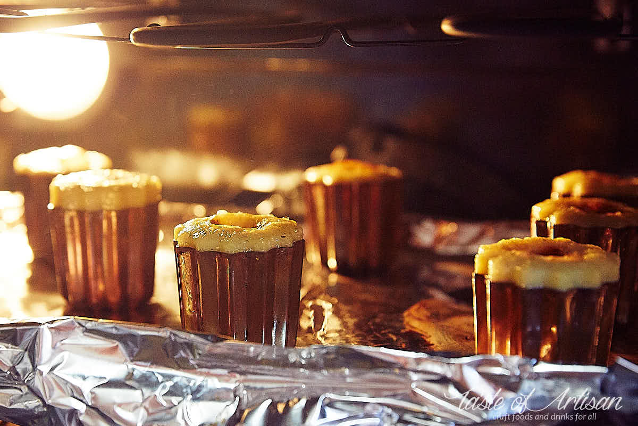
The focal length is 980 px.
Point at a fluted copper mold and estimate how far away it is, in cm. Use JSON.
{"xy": [543, 322], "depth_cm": 36.6}
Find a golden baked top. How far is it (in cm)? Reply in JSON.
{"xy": [546, 263], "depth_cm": 36.4}
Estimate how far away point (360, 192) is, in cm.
54.2
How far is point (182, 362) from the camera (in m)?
0.355
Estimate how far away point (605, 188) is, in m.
0.491
